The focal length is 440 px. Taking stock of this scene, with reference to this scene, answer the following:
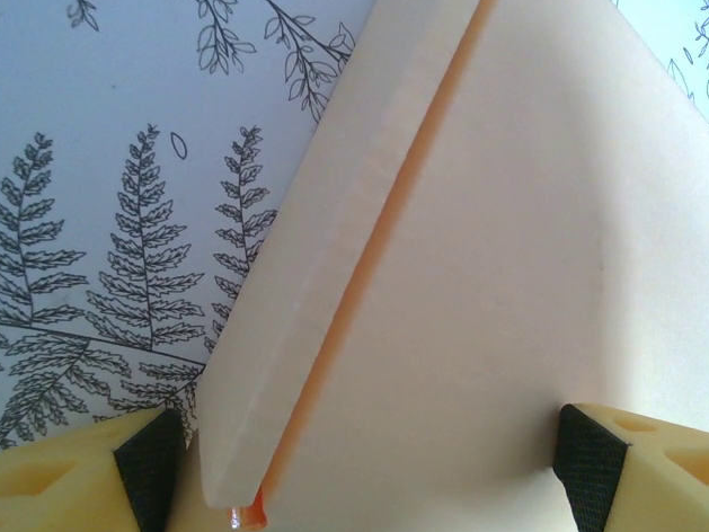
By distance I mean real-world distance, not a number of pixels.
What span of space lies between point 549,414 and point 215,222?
0.082 m

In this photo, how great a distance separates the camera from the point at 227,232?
9.4 cm

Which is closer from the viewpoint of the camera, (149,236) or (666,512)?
(666,512)

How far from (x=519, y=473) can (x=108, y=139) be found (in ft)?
0.348

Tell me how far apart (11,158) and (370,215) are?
2.51 inches

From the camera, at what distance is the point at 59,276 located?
0.082 m

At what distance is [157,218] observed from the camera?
88 millimetres

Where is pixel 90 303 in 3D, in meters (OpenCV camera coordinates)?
(-0.051, 0.007, 0.085)

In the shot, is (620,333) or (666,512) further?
(620,333)

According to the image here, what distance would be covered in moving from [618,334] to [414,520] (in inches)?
2.45

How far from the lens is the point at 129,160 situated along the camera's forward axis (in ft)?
0.276

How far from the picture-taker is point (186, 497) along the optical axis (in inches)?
3.37

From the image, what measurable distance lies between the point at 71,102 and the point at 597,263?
11.0 centimetres

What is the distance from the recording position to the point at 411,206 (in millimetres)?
74

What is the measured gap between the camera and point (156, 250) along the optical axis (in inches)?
3.50

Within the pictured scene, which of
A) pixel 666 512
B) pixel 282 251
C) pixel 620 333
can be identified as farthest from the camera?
pixel 620 333

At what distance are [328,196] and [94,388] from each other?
6.2 cm

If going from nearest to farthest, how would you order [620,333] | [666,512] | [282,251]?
[666,512] < [282,251] < [620,333]

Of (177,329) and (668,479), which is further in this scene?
(177,329)

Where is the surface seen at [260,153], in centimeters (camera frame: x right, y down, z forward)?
(-2.0, -2.4, 9.5)

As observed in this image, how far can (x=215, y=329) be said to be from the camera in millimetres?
97

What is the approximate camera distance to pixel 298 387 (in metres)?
0.066

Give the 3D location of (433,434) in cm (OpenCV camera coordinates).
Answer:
(1.5, 3.1, 8.2)
